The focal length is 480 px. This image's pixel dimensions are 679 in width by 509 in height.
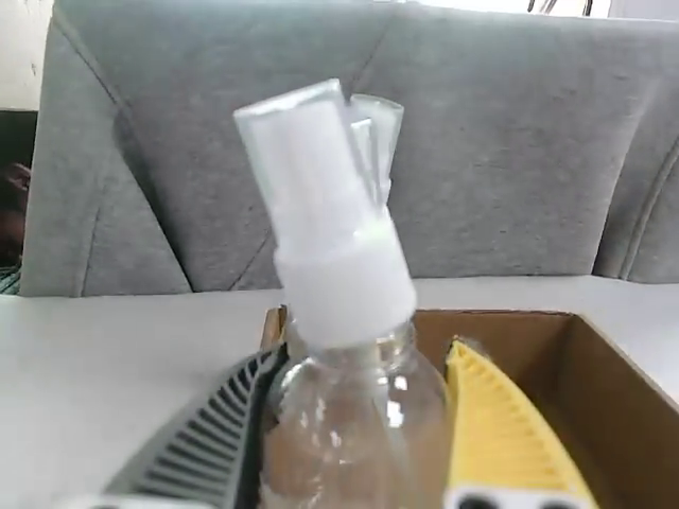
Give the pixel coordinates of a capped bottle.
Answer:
(340, 392)

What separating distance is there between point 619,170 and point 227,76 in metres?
0.27

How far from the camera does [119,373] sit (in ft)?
0.86

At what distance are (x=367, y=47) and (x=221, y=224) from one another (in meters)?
0.15

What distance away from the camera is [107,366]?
26.8 centimetres

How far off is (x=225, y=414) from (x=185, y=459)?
0.51 inches

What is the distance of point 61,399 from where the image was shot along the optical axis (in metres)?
0.24

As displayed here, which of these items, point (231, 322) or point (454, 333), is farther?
point (231, 322)

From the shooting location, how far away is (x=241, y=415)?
95 millimetres

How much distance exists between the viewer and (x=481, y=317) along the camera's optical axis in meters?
0.23

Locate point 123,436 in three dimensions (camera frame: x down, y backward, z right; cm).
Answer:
(8.3, -22.2, -10.0)

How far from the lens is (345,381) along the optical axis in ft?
0.32

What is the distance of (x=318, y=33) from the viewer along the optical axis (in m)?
0.27

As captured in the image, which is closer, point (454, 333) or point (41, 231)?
point (454, 333)

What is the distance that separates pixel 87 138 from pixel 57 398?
0.15 metres

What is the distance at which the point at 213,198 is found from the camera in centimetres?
31.9

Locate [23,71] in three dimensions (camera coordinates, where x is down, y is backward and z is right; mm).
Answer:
(-313, -810, -536)
